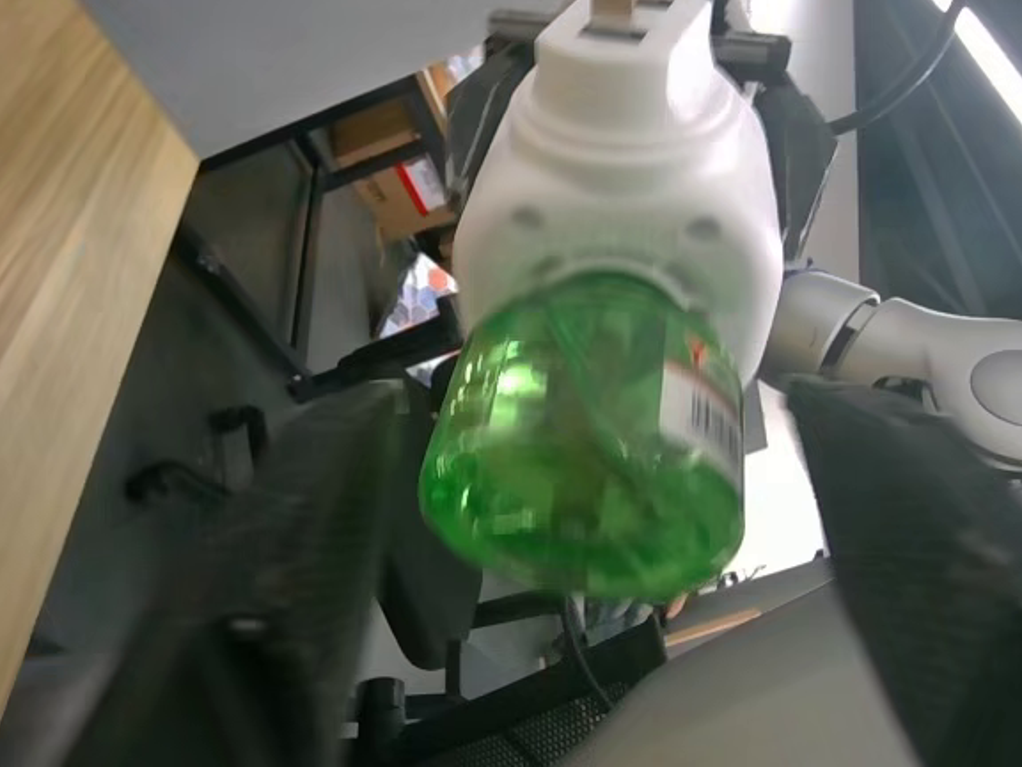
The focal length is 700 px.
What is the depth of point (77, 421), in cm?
29.8
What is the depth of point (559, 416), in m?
0.09
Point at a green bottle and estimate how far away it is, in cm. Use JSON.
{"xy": [636, 478], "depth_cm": 8.8}
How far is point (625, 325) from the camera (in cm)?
9.6
